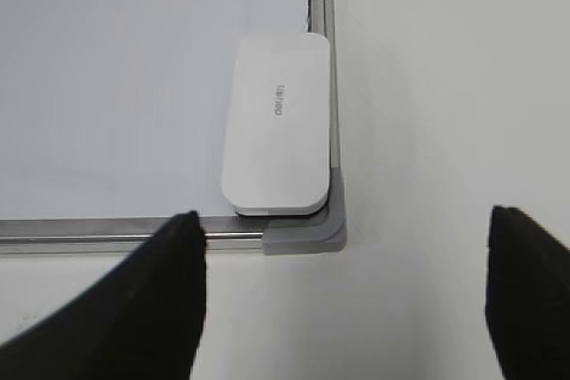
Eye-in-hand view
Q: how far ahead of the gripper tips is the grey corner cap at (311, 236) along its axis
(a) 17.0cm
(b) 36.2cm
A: a
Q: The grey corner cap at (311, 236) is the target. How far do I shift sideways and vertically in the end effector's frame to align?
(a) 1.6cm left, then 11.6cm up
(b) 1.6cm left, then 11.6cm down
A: b
